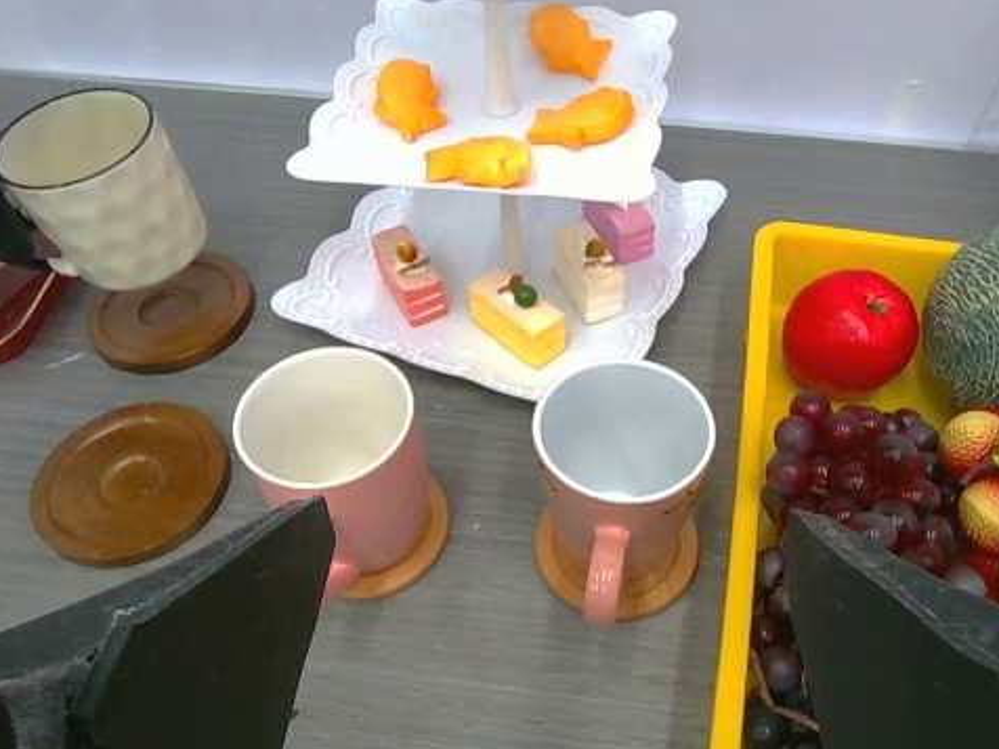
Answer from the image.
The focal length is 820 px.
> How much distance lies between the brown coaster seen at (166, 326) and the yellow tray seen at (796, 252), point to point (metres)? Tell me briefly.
Roughly 0.418m in a straight line.
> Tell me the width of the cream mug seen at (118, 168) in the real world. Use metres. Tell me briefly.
Somewhere near 0.082m.
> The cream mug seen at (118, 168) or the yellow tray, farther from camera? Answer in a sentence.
It's the yellow tray.
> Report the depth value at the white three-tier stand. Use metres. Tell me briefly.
Roughly 0.554m.
